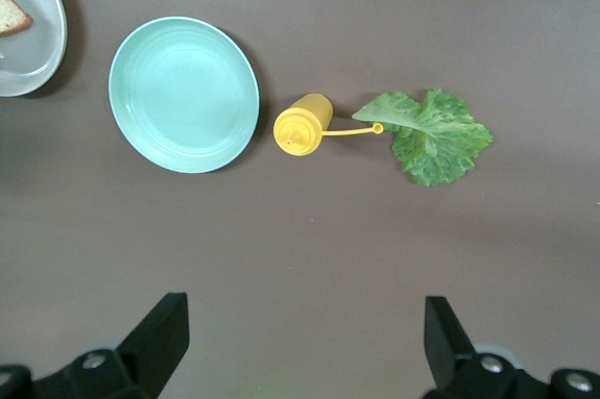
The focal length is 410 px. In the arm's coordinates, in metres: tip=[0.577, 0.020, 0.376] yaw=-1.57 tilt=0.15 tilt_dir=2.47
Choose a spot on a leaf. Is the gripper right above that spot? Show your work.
Leaf: pixel (439, 140)
Going straight down, the gripper lands at: (352, 135)
Gap right in the picture ≈ 0.109 m
Gap up in the picture ≈ -0.002 m
Picture right, in the arm's axes = (cos(yaw), sin(yaw)) = (cos(-1.57), sin(-1.57)) = (0.001, -1.000)
Picture up, in the arm's axes = (-sin(yaw), cos(yaw)) = (1.000, 0.001)
Move = gap right * picture right + gap up * picture up = 0.109 * (0.001, -1.000) + (-0.002) * (1.000, 0.001) = (-0.002, -0.109) m
Goal = tip + move = (0.577, 0.020) + (-0.002, -0.109) = (0.575, -0.089) m
Distance to move = sqrt((-0.002)^2 + (-0.109)^2) = 0.109 m
Lined up (within 0.02 m)? 0.109 >= 0.02, so no
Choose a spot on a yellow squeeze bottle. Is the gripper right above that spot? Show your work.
Yellow squeeze bottle: pixel (300, 127)
Going straight down, the gripper lands at: (352, 135)
Gap right in the picture ≈ -0.042 m
Gap up in the picture ≈ 0.036 m
Picture right, in the arm's axes = (cos(yaw), sin(yaw)) = (cos(-1.57), sin(-1.57)) = (0.001, -1.000)
Picture up, in the arm's axes = (-sin(yaw), cos(yaw)) = (1.000, 0.001)
Move = gap right * picture right + gap up * picture up = -0.042 * (0.001, -1.000) + 0.036 * (1.000, 0.001) = (0.036, 0.042) m
Goal = tip + move = (0.577, 0.020) + (0.036, 0.042) = (0.613, 0.062) m
Distance to move = sqrt(0.036^2 + 0.042^2) = 0.055 m
Lined up (within 0.02 m)? 0.055 >= 0.02, so no
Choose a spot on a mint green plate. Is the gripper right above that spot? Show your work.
Mint green plate: pixel (184, 96)
Going straight down, the gripper lands at: (352, 135)
Gap right in the picture ≈ -0.221 m
Gap up in the picture ≈ 0.054 m
Picture right, in the arm's axes = (cos(yaw), sin(yaw)) = (cos(-1.57), sin(-1.57)) = (0.001, -1.000)
Picture up, in the arm's axes = (-sin(yaw), cos(yaw)) = (1.000, 0.001)
Move = gap right * picture right + gap up * picture up = -0.221 * (0.001, -1.000) + 0.054 * (1.000, 0.001) = (0.054, 0.221) m
Goal = tip + move = (0.577, 0.020) + (0.054, 0.221) = (0.631, 0.241) m
Distance to move = sqrt(0.054^2 + 0.221^2) = 0.228 m
Lined up (within 0.02 m)? 0.228 >= 0.02, so no
